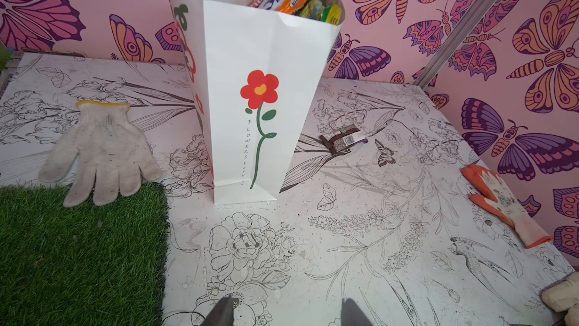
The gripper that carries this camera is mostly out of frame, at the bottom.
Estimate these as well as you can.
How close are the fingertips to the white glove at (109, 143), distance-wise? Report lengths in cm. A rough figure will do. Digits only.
42
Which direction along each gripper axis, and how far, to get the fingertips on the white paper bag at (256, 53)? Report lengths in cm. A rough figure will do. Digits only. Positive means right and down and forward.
(-2, -10, 16)
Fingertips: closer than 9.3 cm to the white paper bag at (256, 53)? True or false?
false
